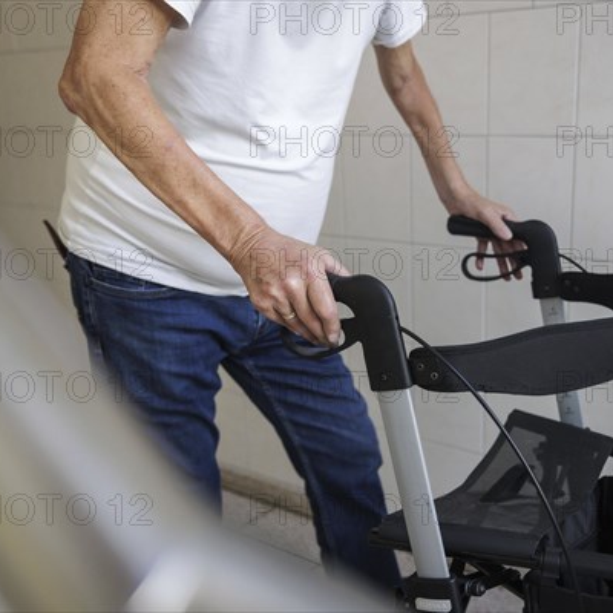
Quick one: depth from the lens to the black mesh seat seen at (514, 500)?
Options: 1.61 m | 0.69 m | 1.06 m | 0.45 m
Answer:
1.61 m
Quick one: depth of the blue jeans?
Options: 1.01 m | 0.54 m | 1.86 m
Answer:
1.86 m
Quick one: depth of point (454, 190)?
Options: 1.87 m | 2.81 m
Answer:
1.87 m
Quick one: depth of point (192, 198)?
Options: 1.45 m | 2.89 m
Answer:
1.45 m
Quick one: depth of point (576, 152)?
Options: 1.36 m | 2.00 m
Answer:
2.00 m
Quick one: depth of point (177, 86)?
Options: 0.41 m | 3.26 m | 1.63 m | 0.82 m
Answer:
1.63 m
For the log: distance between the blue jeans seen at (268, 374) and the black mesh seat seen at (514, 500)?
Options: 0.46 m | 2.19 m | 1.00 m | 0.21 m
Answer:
0.46 m
